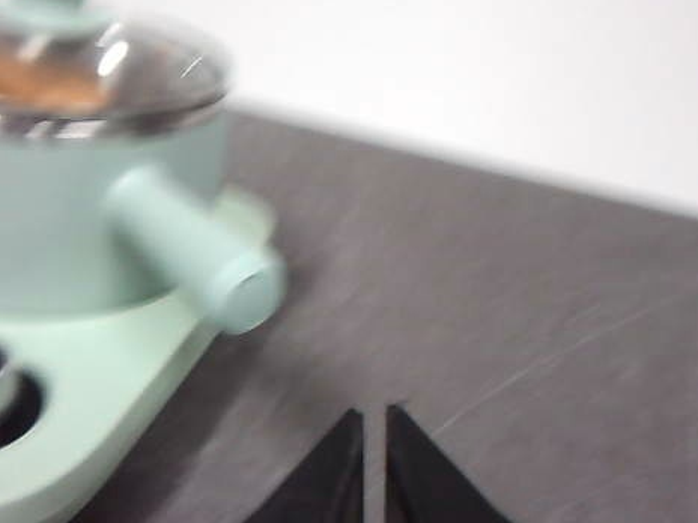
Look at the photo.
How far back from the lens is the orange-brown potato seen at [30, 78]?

27.3 centimeters.

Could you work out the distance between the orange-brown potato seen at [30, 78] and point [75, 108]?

2.8 centimeters.

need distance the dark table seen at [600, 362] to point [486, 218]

20.5 centimeters.

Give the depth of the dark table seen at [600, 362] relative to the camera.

43.2 centimeters.

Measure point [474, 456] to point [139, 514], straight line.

16.0 centimeters.

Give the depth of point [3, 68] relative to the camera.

27.7 centimeters.

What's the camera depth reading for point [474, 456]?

34.0 centimeters.

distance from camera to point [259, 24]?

69.0 centimeters.

